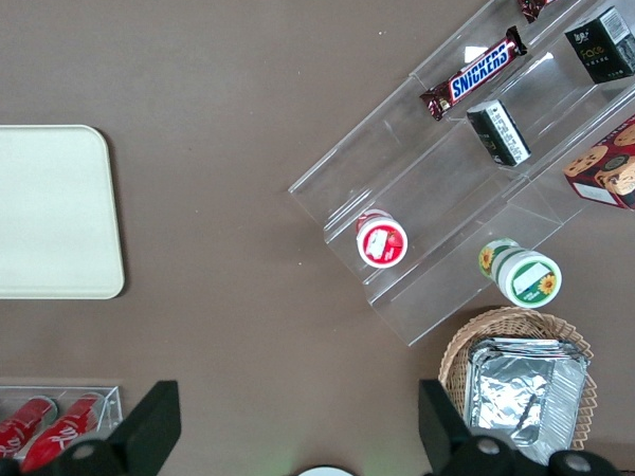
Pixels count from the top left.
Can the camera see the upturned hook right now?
No
Any foil basket in view?
Yes
I'd like the distance from the camera to the stepped stand at pixel (448, 200). Tell me briefly. Answer "N/A" if you can't see it.
58.7 centimetres.
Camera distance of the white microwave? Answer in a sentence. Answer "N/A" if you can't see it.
N/A
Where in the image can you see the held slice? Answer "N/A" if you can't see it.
N/A
